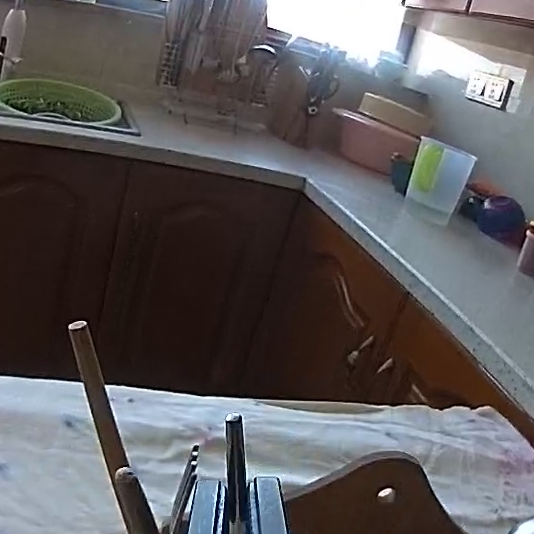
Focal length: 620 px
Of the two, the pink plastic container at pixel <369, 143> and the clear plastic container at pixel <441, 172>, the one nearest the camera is the clear plastic container.
